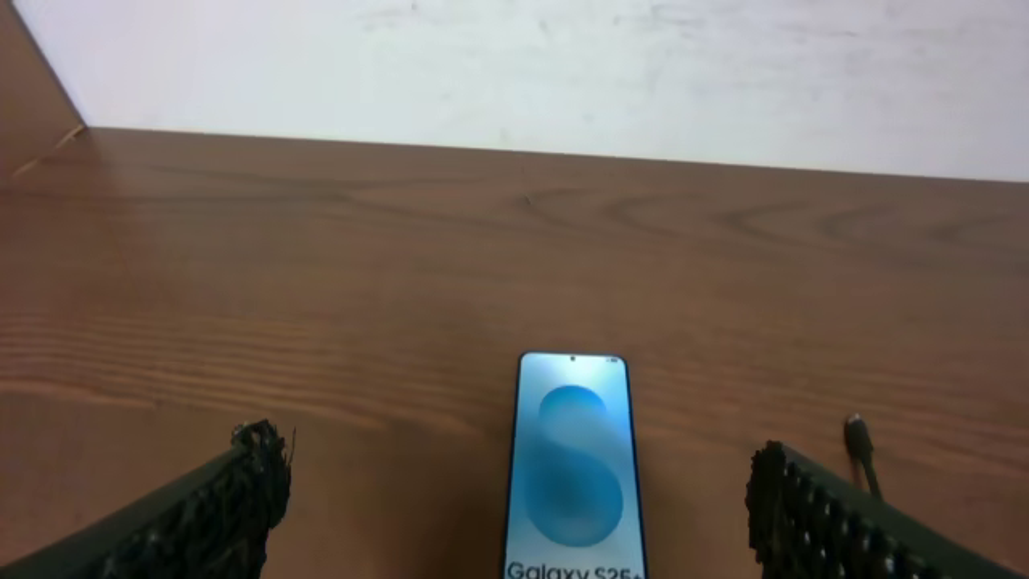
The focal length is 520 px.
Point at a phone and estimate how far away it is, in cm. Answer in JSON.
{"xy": [573, 539], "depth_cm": 27.8}
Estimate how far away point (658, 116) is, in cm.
54.4
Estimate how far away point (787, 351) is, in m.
0.386
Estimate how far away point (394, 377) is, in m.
0.363
